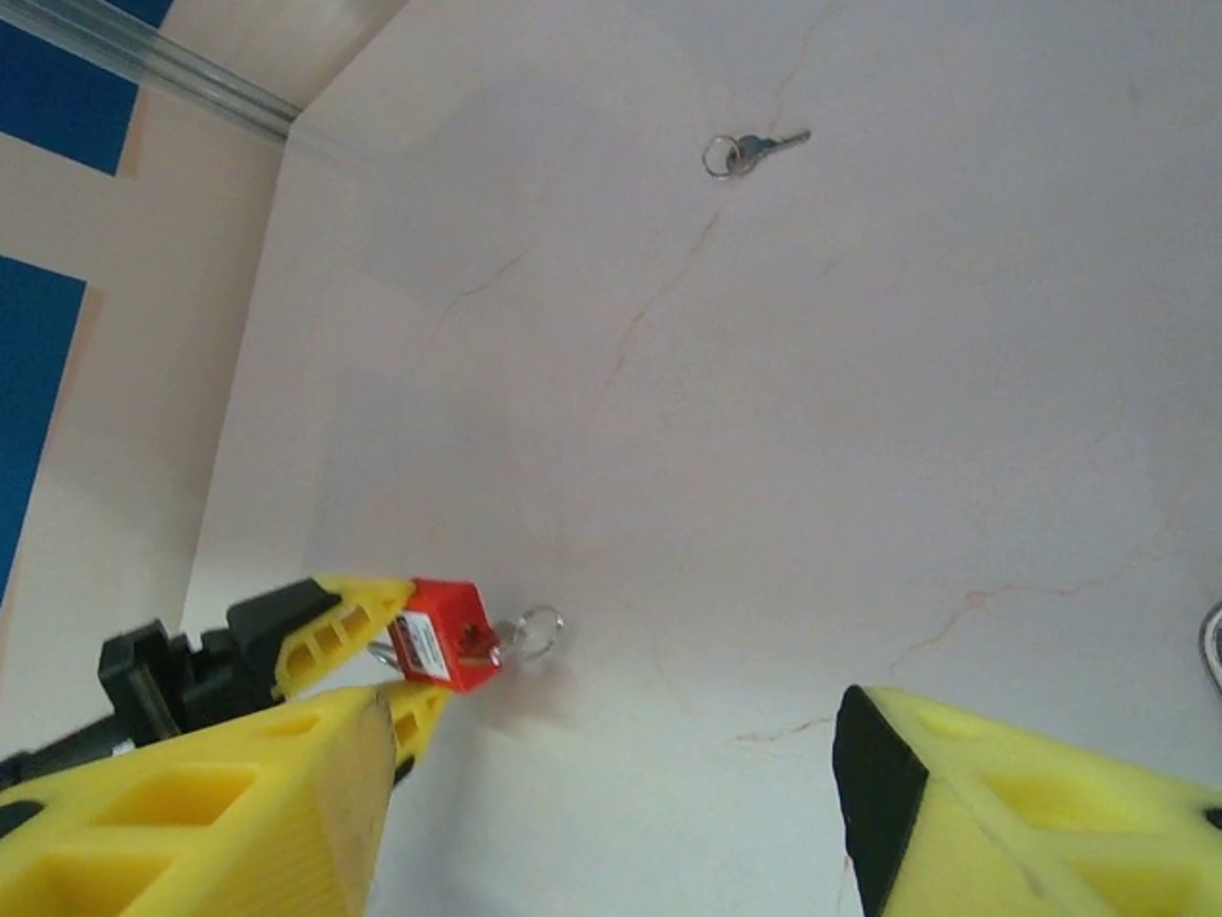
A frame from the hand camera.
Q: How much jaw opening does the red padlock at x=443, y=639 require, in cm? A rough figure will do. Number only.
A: 4
